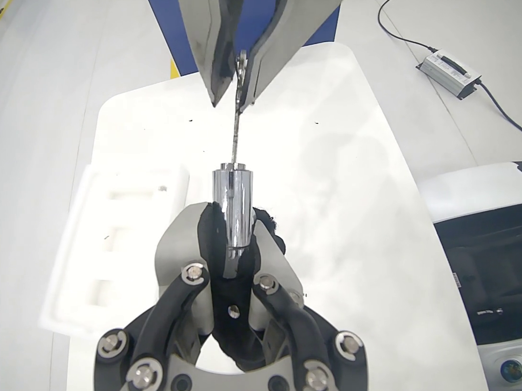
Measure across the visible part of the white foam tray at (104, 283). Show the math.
Actual size ≈ 28.7 cm
Edges: (89, 338), (138, 170)
Size in pixels = √((138 − 89)² + (338 − 170)²) = 175 px
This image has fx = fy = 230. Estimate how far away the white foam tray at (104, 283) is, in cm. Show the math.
Distance = focal length × actual size ÷ size in pixels = 230 × 28.7 ÷ 175 = 37.7 cm
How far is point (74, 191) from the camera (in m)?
1.262
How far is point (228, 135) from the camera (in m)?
0.455
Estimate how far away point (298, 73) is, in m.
0.477
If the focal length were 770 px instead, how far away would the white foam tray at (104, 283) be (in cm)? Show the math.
Distance = focal length × actual size ÷ size in pixels = 770 × 28.7 ÷ 175 = 126.3 cm
